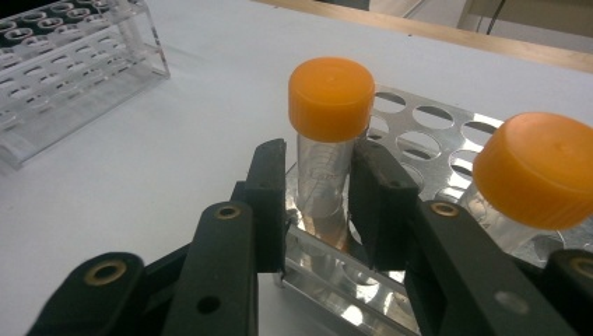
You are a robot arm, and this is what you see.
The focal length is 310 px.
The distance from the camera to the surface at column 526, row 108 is 27.0 centimeters.
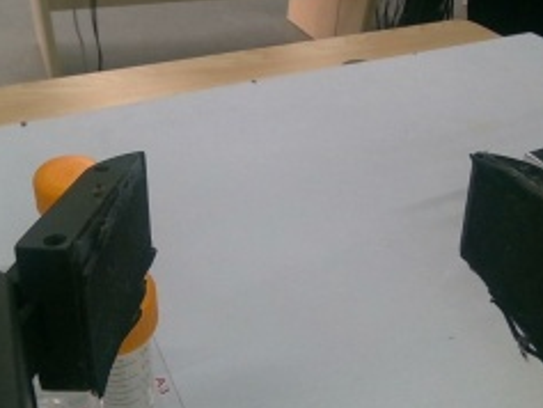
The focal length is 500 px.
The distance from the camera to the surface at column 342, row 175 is 36.3 centimeters.
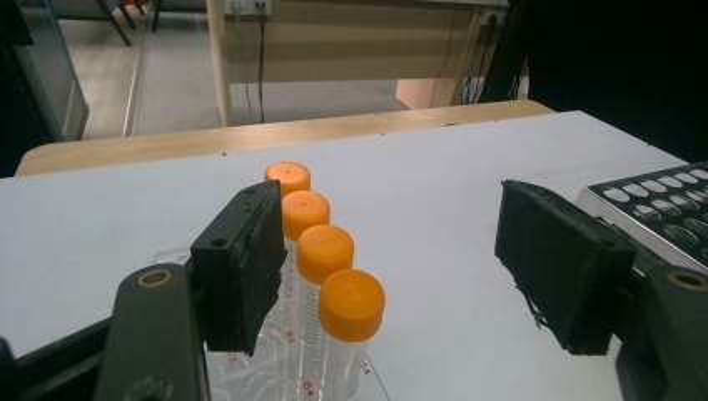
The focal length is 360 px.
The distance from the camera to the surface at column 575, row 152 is 49.3 centimeters.
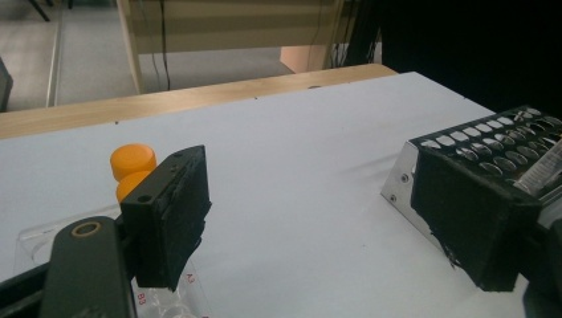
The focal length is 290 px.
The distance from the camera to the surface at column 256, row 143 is 36.6 centimeters.
